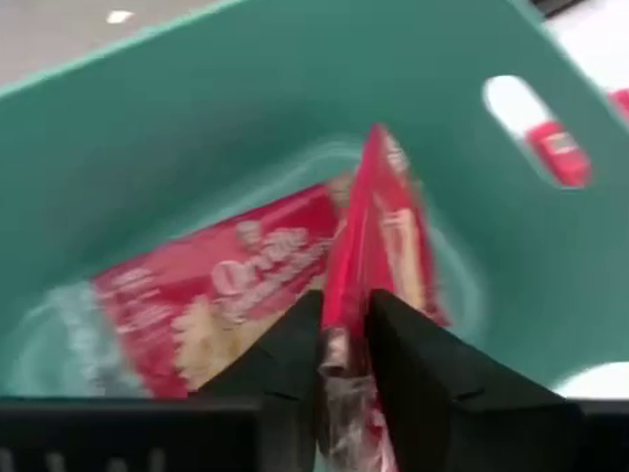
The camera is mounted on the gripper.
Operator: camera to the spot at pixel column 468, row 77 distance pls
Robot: 8.2in.
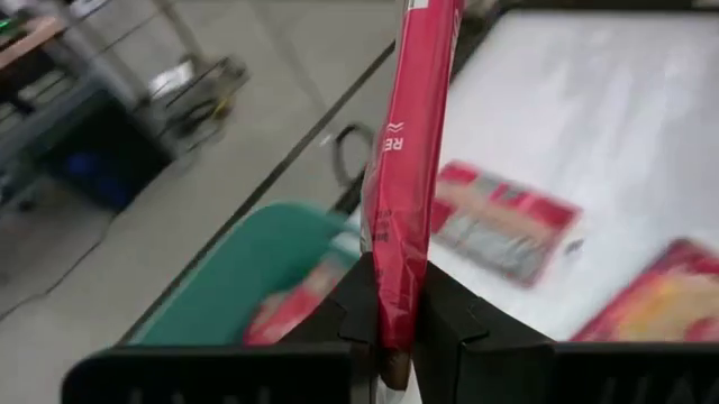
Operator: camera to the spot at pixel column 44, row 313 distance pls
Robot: 70.7in.
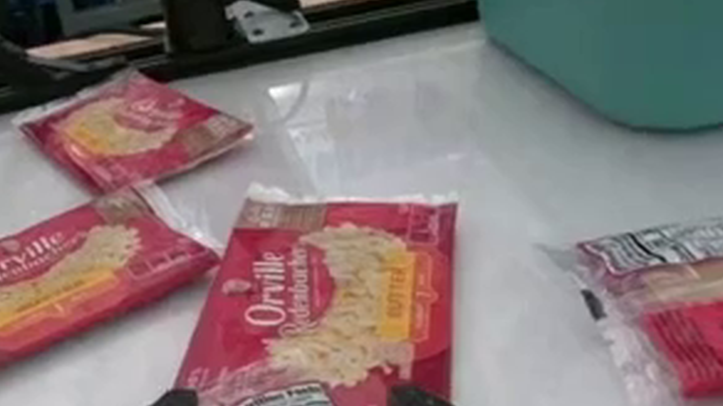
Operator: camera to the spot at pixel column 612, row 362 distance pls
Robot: 12.5in.
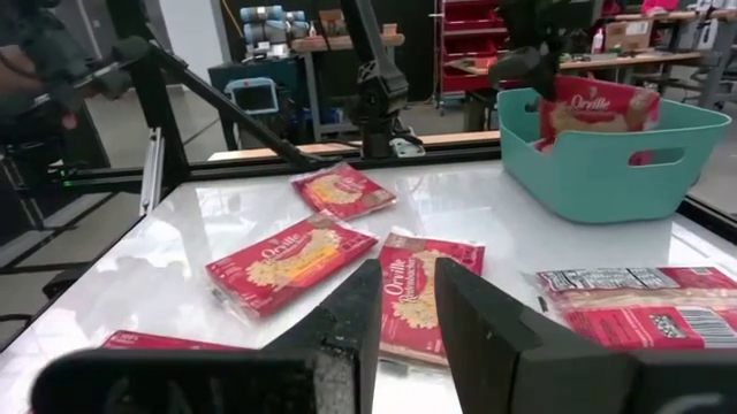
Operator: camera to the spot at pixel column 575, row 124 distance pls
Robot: 19.2in.
